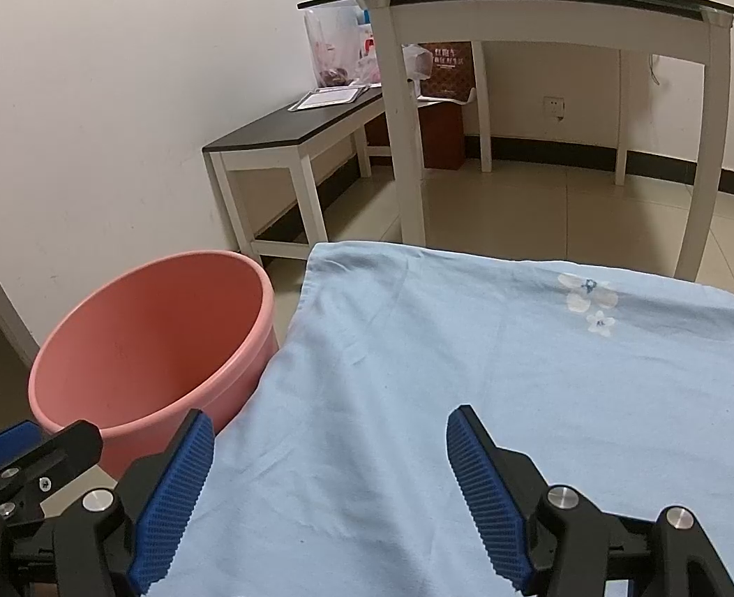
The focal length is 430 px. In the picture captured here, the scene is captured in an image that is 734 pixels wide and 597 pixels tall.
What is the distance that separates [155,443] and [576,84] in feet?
6.223

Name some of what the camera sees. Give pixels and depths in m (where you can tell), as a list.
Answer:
- bucket (155, 348): 0.414 m
- low dark-topped bench (295, 132): 0.986 m
- tall glass-topped table (546, 17)

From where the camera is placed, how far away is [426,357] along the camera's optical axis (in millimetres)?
285

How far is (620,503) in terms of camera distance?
17.7 centimetres

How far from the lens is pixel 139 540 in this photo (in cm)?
6.2

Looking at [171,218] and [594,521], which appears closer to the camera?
[594,521]

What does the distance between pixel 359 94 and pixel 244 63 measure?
383mm

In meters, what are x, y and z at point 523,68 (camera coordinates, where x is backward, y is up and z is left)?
(-1.541, 0.964, -0.676)

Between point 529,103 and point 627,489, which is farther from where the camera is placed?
point 529,103

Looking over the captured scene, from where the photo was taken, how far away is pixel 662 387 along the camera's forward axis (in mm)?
228

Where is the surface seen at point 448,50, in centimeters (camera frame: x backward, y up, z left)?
(-150.6, 99.4, -34.4)

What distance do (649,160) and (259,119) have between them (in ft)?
5.242

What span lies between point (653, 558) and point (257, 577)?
7.16 inches

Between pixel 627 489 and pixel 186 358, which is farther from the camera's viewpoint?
pixel 186 358

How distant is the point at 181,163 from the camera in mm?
980

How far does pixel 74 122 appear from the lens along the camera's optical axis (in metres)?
0.679

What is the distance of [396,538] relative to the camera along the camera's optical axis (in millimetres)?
184

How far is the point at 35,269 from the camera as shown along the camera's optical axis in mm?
663
